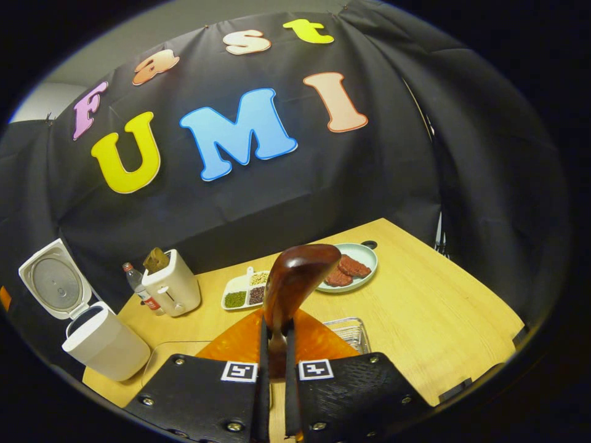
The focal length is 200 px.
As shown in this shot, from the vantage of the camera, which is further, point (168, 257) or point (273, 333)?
point (168, 257)

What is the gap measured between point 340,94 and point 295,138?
273mm

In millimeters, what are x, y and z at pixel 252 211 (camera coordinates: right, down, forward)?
(-145, -39, 654)

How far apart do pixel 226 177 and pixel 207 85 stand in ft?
1.344

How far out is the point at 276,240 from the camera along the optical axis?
0.694 meters

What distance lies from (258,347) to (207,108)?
730mm

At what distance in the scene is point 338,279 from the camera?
446 millimetres

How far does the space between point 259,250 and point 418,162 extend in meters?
0.736

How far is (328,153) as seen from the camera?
634mm

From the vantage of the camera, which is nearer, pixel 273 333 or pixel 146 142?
pixel 273 333

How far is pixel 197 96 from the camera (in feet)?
1.638

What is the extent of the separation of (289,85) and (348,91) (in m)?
0.218

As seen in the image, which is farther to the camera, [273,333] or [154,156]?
[154,156]

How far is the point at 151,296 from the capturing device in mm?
409

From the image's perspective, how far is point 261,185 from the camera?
2.085ft

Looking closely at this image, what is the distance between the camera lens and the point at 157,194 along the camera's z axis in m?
0.575

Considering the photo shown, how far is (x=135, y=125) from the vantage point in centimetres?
46.8

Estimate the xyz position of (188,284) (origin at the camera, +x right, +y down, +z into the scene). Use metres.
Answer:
(-0.303, 0.206, 0.482)

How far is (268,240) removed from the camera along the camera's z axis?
27.16 inches

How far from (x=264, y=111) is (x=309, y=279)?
2.186 ft

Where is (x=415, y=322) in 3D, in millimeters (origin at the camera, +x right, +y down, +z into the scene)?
(223, 202, 265)
